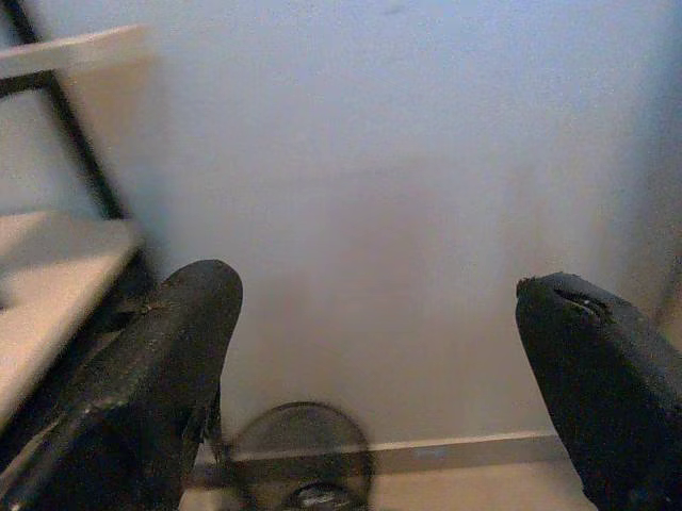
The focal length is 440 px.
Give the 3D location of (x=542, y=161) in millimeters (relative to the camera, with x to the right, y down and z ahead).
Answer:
(233, -111, 509)

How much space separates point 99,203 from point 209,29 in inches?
9.56

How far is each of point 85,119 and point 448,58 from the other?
0.398 meters

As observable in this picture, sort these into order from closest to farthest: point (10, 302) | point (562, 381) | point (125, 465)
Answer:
point (125, 465)
point (562, 381)
point (10, 302)

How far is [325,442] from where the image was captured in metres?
0.824

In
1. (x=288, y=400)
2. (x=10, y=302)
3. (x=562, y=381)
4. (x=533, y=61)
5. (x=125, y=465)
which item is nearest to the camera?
(x=125, y=465)

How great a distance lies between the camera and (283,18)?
1.403 feet

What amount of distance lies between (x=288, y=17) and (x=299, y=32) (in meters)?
0.017

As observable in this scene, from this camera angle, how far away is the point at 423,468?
2.740 ft

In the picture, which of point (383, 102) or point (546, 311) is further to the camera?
point (383, 102)

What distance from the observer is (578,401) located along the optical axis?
0.250ft

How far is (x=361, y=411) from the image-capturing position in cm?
78.8

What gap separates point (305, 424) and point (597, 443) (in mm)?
790

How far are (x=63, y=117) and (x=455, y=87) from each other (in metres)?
0.426

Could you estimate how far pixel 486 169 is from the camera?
0.516 m

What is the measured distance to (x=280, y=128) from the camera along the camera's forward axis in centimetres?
49.1

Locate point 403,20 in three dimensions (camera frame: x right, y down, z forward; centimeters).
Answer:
(5.8, -23.3, 42.9)

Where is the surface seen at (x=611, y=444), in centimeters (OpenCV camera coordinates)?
(4.2, 3.0, 6.8)

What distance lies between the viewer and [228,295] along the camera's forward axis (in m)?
0.090

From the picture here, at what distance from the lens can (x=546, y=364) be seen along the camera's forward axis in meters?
0.086

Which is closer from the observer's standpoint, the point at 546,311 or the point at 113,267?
the point at 546,311

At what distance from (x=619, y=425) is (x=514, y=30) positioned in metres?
0.463

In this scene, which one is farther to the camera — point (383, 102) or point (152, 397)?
point (383, 102)
